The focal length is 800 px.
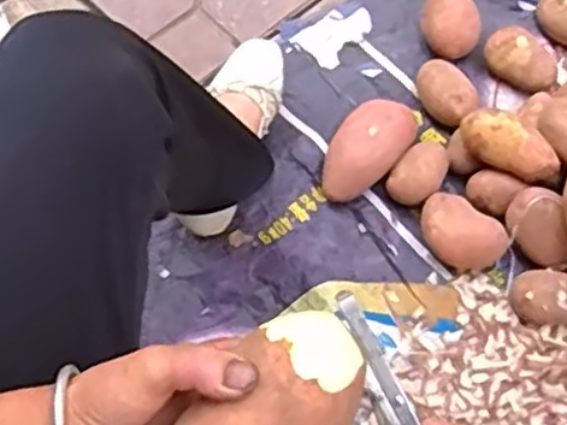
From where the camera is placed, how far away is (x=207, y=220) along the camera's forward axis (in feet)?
2.86

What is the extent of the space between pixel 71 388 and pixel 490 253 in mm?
572

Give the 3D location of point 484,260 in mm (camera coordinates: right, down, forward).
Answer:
(224, 54, 874)

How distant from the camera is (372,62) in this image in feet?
3.33

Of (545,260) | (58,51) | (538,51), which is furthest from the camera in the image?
(538,51)

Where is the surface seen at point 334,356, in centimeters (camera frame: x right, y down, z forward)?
(2.6, 7.3, 40.1)

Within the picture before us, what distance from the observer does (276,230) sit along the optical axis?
93.2 centimetres

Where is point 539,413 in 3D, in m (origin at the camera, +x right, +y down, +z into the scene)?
(0.268, 0.210, 0.813)

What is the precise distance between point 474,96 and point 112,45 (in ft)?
1.82

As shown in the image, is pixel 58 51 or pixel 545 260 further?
pixel 545 260

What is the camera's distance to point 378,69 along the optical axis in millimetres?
1006

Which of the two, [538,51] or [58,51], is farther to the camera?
[538,51]

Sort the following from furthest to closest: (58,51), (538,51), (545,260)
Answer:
(538,51) → (545,260) → (58,51)

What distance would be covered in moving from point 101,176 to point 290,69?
574 millimetres

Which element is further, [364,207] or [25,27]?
[364,207]

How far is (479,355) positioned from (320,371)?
0.49 metres

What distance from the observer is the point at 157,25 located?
1081 mm

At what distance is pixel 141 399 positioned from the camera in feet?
1.30

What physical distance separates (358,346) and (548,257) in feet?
1.64

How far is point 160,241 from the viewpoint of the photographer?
3.041ft

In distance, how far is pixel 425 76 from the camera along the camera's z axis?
37.72 inches

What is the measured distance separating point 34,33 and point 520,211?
0.55m

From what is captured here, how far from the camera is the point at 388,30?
3.379ft
